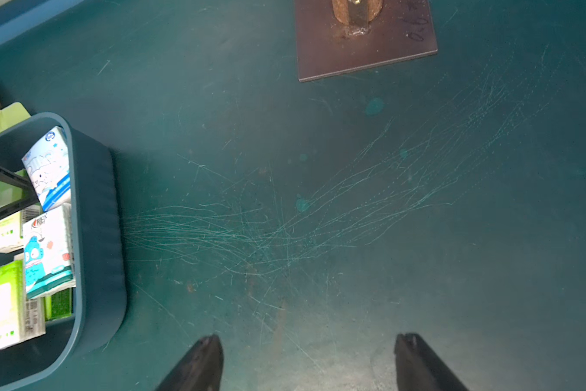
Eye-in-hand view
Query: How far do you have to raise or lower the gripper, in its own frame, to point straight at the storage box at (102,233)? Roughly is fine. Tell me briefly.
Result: Move 8 centimetres down.
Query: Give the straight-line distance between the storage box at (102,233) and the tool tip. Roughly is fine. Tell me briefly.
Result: I'd put it at 29 centimetres.
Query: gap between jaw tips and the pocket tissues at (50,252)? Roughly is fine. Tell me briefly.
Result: It measures 31 centimetres.
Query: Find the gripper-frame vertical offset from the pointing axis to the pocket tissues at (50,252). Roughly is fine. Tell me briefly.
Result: You'd move 9 centimetres down.
